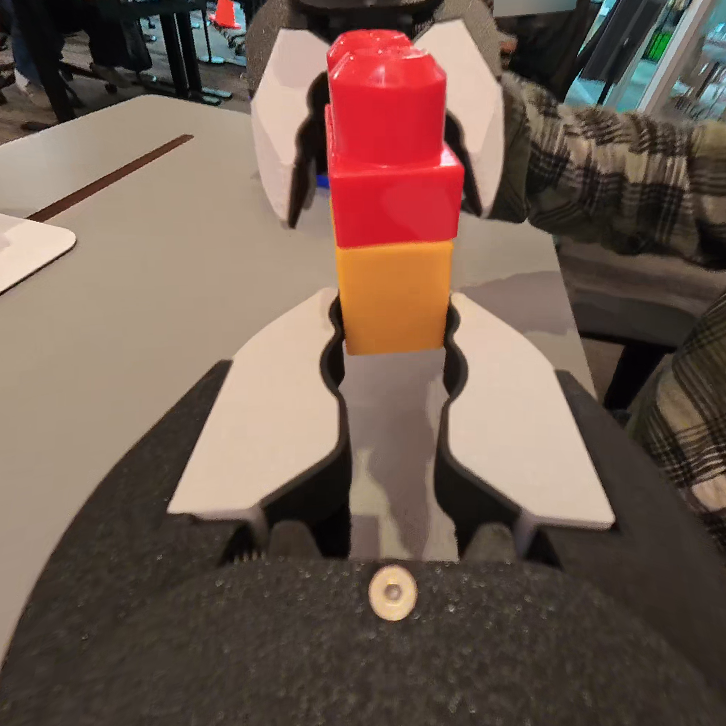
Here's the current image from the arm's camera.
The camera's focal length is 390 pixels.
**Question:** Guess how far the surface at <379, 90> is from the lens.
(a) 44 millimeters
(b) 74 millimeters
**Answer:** (b)

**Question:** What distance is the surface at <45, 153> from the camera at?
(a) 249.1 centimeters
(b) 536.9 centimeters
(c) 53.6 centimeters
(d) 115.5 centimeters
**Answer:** (c)

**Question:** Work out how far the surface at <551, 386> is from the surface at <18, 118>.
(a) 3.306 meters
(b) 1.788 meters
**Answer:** (a)

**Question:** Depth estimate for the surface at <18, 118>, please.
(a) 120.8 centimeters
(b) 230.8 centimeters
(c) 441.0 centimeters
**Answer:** (b)

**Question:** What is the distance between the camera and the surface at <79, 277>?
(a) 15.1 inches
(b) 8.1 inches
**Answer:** (a)

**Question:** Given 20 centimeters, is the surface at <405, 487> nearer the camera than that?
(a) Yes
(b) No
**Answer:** (b)

